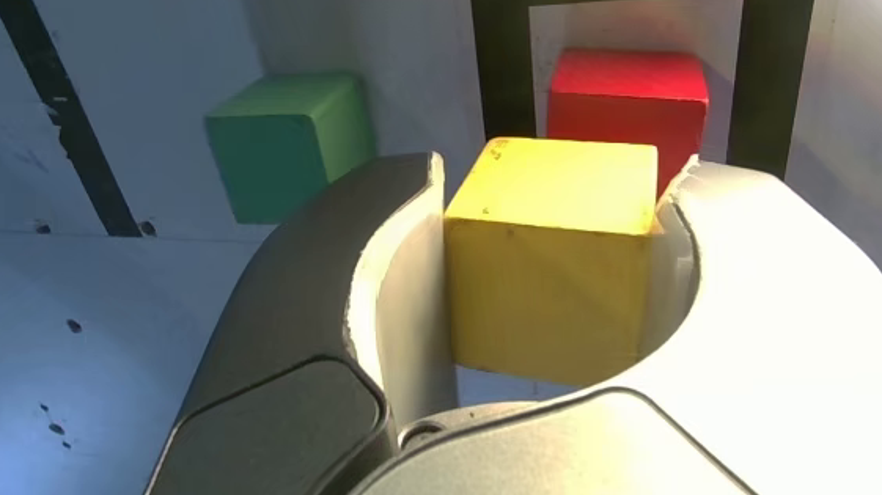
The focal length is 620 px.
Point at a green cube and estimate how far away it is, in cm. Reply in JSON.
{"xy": [286, 142], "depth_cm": 18.8}
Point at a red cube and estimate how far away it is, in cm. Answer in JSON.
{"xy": [628, 112], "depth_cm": 15.6}
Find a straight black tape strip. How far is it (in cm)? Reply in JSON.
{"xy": [33, 62], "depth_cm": 24.8}
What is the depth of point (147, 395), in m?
0.355
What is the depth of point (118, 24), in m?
0.228
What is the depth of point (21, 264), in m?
0.321
